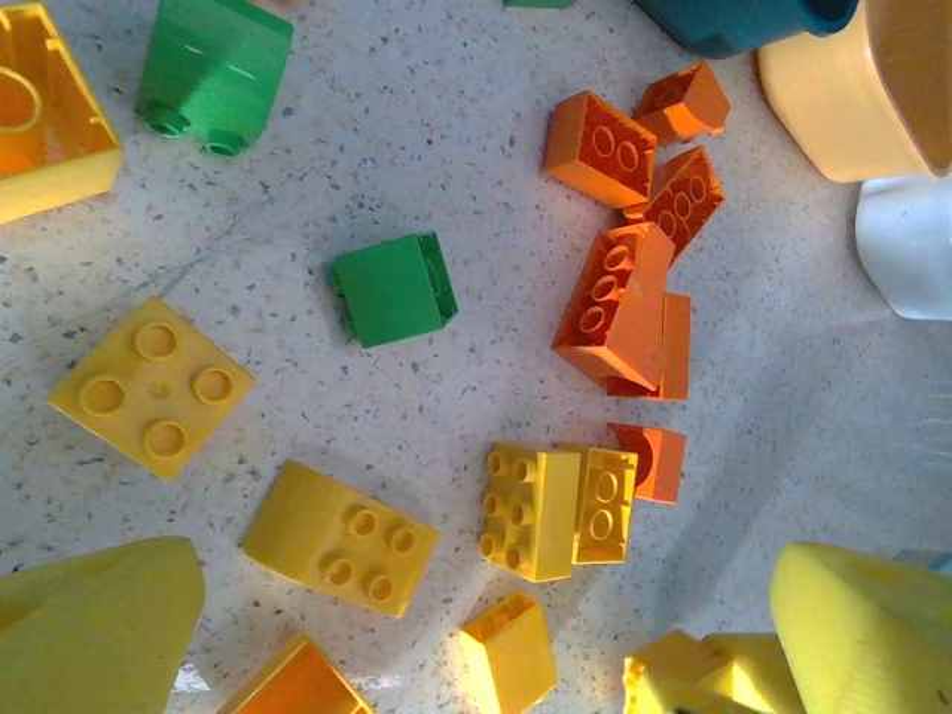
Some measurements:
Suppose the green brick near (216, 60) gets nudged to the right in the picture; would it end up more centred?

Yes.

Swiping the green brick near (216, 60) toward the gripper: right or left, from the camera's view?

Right.

